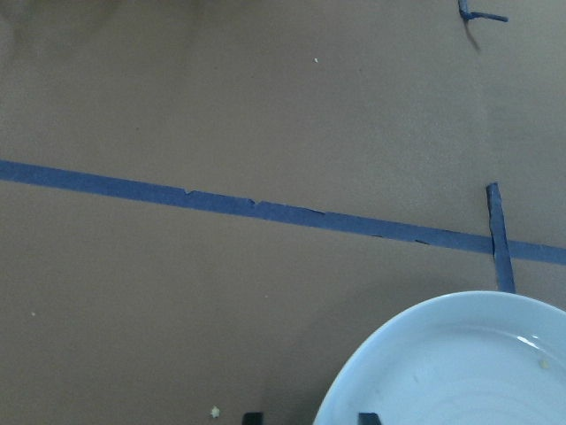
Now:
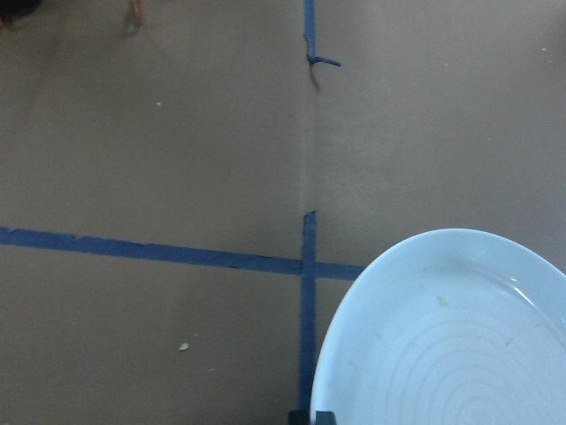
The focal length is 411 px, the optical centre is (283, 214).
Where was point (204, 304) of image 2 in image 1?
[397, 282]
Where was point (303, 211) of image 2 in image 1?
[484, 182]
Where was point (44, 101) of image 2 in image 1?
[201, 53]
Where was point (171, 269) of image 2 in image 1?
[355, 242]
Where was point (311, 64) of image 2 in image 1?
[466, 21]
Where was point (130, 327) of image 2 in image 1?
[322, 304]
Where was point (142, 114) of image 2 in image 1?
[302, 70]
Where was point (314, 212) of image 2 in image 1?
[496, 184]
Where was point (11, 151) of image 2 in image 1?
[175, 106]
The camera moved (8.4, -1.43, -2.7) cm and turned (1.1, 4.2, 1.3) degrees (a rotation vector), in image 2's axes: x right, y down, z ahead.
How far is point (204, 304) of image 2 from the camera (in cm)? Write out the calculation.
In image 1: (397, 282)
Lens distortion: small
Without the rotation = (397, 282) rotated by (-1.1, -4.2, -1.3) degrees = (367, 287)
Shift in x = 367 − 204 = 163 px
Pixels from centre = 367 − 283 = 84 px
Depth = (focal length × move right − pixels from centre × move ahead) / shift = (411 × 8.4 − 84 × (-2.7)) / 163 = (3452.4 − (-226.8)) / 163 = 3679.2 / 163 = 22.6 cm
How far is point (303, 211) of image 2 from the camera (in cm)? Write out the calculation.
In image 1: (484, 182)
Lens distortion: small
Without the rotation = (484, 182) rotated by (-1.1, -4.2, -1.3) degrees = (447, 187)
Shift in x = 447 − 303 = 144 px
Pixels from centre = 447 − 283 = 164 px
Depth = (focal length × move right − pixels from centre × move ahead) / shift = (411 × 8.4 − 164 × (-2.7)) / 144 = (3452.4 − (-442.8)) / 144 = 3895.2 / 144 = 27.0 cm
